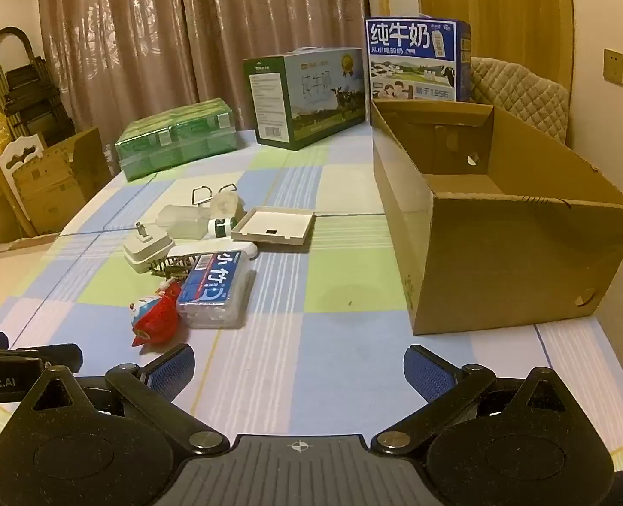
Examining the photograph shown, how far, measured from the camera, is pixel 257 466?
0.05 m

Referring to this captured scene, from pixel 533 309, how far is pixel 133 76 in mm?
1951

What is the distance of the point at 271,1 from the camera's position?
118.4cm

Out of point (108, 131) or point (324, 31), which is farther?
point (108, 131)

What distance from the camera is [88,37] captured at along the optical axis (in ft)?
3.90

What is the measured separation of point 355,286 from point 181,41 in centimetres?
162.7

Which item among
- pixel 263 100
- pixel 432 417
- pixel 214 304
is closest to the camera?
pixel 432 417

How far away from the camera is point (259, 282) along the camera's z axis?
336 mm

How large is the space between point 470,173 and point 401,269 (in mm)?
310

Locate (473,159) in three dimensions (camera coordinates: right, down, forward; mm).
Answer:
(279, -163, 488)

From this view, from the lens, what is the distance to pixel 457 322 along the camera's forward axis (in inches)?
9.71

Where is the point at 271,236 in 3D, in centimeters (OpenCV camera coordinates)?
(-4.5, -1.9, 36.4)

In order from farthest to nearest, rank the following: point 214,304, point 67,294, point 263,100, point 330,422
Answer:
point 263,100 > point 67,294 > point 214,304 > point 330,422

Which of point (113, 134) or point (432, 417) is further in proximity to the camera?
point (113, 134)

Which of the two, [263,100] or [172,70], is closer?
[263,100]

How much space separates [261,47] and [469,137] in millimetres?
1320

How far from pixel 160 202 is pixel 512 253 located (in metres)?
0.53

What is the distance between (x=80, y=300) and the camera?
13.01 inches

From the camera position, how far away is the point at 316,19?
1.22m

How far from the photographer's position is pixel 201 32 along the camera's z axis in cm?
122.3

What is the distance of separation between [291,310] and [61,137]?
2090 mm

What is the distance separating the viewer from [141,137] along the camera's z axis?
1.922ft

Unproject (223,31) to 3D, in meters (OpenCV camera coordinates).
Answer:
(-0.416, -1.087, 1.252)
